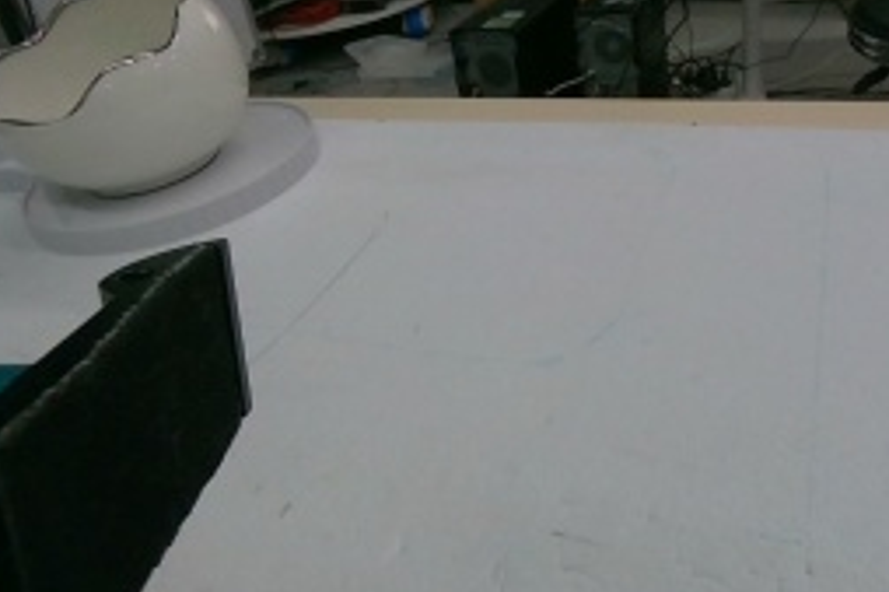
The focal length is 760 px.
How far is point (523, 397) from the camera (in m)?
0.26
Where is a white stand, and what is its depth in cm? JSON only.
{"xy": [82, 222], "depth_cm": 39.5}
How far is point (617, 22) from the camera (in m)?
1.70
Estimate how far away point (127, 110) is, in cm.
36.5
